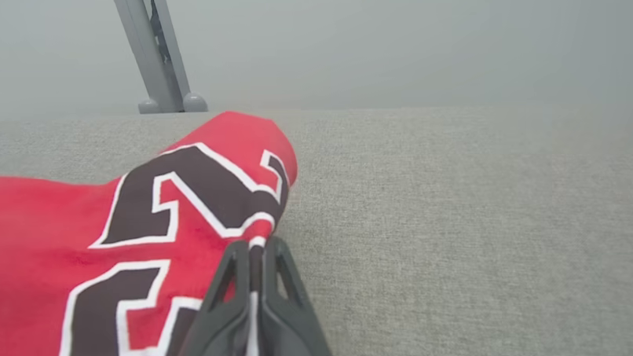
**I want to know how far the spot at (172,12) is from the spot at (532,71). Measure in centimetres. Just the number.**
48.4

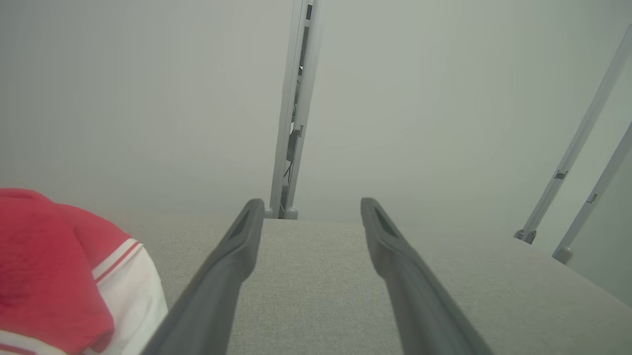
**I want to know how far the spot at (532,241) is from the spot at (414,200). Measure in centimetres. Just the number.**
61.1

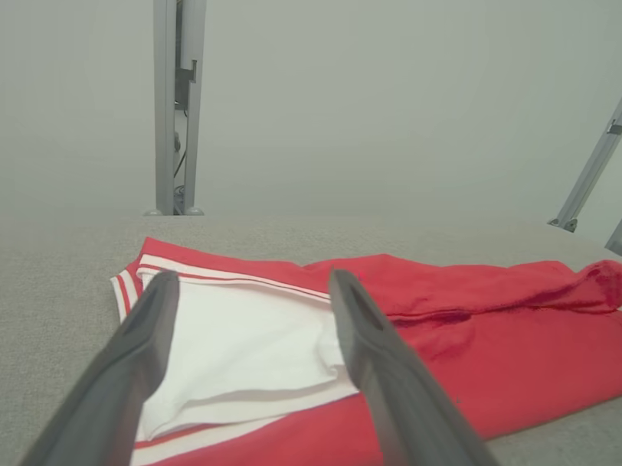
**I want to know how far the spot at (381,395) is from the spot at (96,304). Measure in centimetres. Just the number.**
23.2

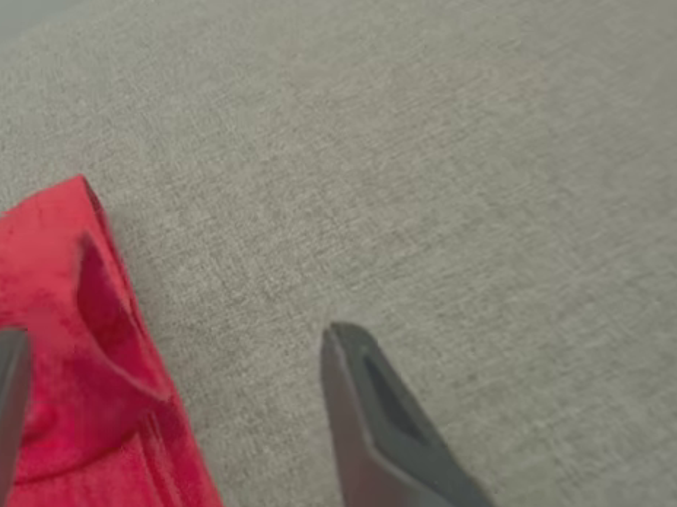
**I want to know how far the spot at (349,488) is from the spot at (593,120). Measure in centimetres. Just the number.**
11.2

